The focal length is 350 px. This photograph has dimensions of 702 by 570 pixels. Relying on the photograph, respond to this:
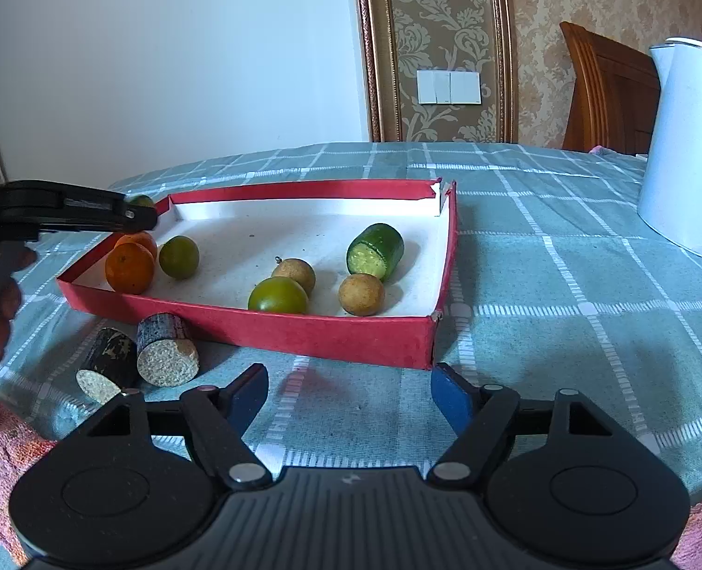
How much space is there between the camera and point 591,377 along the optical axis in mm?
146

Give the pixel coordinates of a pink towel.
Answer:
(0, 446)

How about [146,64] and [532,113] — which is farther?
[532,113]

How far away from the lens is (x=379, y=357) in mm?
167

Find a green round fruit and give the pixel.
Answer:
(277, 295)

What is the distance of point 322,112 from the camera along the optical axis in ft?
2.718

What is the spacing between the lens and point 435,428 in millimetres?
140

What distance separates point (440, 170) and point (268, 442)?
1.319 feet

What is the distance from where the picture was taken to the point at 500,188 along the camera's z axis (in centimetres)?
37.0

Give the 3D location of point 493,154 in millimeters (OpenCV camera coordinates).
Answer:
(229, -210, 499)

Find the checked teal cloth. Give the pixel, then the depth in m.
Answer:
(563, 279), 0.219 m

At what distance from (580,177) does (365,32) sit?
569mm

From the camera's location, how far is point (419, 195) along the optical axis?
0.990ft

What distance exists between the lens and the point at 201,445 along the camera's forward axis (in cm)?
6.4

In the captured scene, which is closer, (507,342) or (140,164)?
(507,342)

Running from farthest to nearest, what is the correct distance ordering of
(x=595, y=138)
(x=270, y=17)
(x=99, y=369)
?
(x=595, y=138) → (x=270, y=17) → (x=99, y=369)

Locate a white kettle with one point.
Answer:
(684, 153)

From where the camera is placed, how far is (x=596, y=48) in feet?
2.183

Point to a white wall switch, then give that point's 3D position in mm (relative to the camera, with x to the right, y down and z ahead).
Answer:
(445, 88), at (235, -491, 748)

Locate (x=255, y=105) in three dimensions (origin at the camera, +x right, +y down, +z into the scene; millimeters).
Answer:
(-249, -465, 795)

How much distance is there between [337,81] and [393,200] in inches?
25.92

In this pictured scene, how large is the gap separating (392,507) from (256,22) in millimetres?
968
